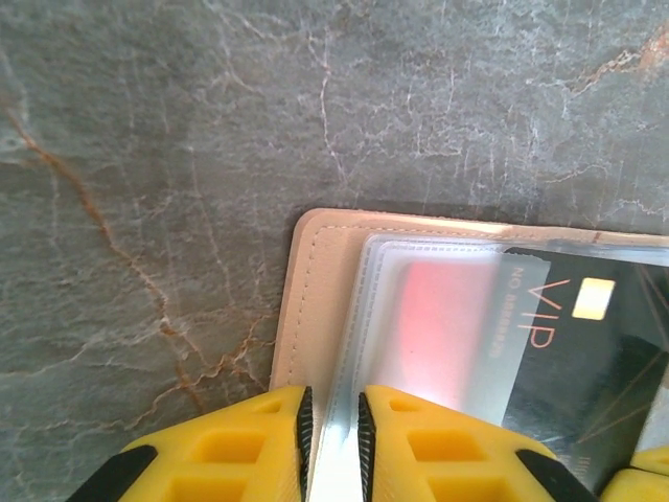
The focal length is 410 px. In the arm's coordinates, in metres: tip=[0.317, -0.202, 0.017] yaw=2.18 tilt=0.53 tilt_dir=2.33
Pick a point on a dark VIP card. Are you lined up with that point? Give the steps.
Dark VIP card: pixel (596, 355)
Going straight down, the gripper lands at: (333, 402)
Offset right in the picture: about 0.075 m
Offset up in the picture: about -0.004 m
Picture right, in the arm's axes = (cos(yaw), sin(yaw)) = (cos(2.18), sin(2.18)) = (-0.572, 0.820)
Picture up, in the arm's axes = (-sin(yaw), cos(yaw)) = (-0.820, -0.572)
Move = offset right * picture right + offset up * picture up = 0.075 * (-0.572, 0.820) + (-0.004) * (-0.820, -0.572) = (-0.040, 0.064) m
Goal = tip + move = (0.317, -0.202) + (-0.040, 0.064) = (0.277, -0.138) m
Length of the move = sqrt((-0.040)^2 + 0.064^2) = 0.075 m
Lined up (within 0.02 m)? 0.075 >= 0.02, so no
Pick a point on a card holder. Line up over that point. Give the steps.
Card holder: pixel (314, 282)
Going straight down, the gripper lands at: (333, 402)
Offset right in the picture: about -0.001 m
Offset up in the picture: about 0.030 m
Picture right, in the arm's axes = (cos(yaw), sin(yaw)) = (cos(2.18), sin(2.18)) = (-0.572, 0.820)
Picture up, in the arm's axes = (-sin(yaw), cos(yaw)) = (-0.820, -0.572)
Move = offset right * picture right + offset up * picture up = -0.001 * (-0.572, 0.820) + 0.030 * (-0.820, -0.572) = (-0.024, -0.018) m
Goal = tip + move = (0.317, -0.202) + (-0.024, -0.018) = (0.293, -0.220) m
Length of the move = sqrt((-0.024)^2 + (-0.018)^2) = 0.030 m
Lined up already (within 0.02 m)? 0.030 >= 0.02, so no
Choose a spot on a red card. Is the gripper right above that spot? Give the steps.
Red card: pixel (439, 324)
Going straight down, the gripper lands at: (333, 402)
Offset right in the picture: about 0.029 m
Offset up in the picture: about 0.013 m
Picture right, in the arm's axes = (cos(yaw), sin(yaw)) = (cos(2.18), sin(2.18)) = (-0.572, 0.820)
Picture up, in the arm's axes = (-sin(yaw), cos(yaw)) = (-0.820, -0.572)
Move = offset right * picture right + offset up * picture up = 0.029 * (-0.572, 0.820) + 0.013 * (-0.820, -0.572) = (-0.027, 0.016) m
Goal = tip + move = (0.317, -0.202) + (-0.027, 0.016) = (0.290, -0.186) m
Length of the move = sqrt((-0.027)^2 + 0.016^2) = 0.031 m
Lined up (within 0.02 m)? 0.031 >= 0.02, so no
